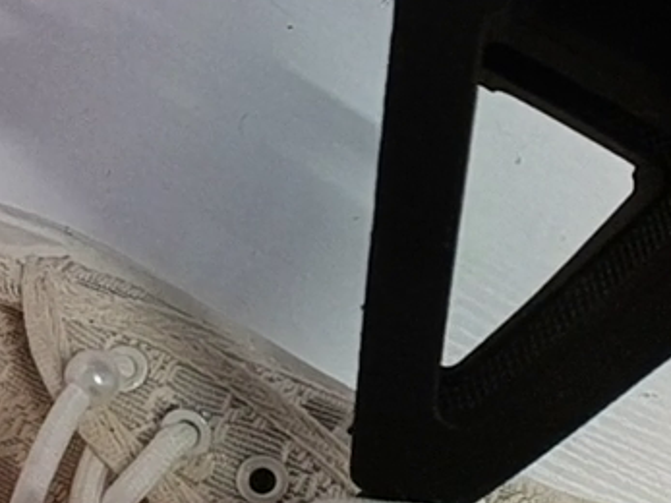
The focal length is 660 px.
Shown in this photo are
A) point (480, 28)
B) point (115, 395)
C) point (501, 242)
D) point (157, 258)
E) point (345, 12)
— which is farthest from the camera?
point (345, 12)

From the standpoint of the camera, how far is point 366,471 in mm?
86

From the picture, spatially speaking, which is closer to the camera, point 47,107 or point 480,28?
point 480,28

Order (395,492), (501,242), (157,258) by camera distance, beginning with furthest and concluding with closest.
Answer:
(501,242) → (157,258) → (395,492)

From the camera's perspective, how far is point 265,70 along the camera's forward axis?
8.06 inches

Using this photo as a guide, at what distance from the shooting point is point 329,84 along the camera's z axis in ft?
0.69

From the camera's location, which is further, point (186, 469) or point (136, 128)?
point (136, 128)

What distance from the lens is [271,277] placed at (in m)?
0.18

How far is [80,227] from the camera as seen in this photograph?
0.554 feet

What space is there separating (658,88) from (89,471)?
100mm

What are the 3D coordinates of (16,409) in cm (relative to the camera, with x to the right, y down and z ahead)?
(-6.3, 3.2, 11.9)

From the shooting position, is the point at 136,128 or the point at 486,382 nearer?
the point at 486,382

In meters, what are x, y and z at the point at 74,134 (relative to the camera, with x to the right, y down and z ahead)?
(-0.076, -0.032, 0.179)

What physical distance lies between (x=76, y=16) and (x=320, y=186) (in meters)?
0.10

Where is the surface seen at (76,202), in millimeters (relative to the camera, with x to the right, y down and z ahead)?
(-71, -12, 172)

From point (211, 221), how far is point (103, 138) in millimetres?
41

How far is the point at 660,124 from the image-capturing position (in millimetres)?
67

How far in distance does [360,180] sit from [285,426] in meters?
0.10

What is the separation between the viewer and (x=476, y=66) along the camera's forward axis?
0.07 m

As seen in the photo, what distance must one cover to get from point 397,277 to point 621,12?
0.04m

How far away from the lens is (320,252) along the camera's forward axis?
0.19 metres

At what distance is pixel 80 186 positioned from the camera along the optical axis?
17.4 cm
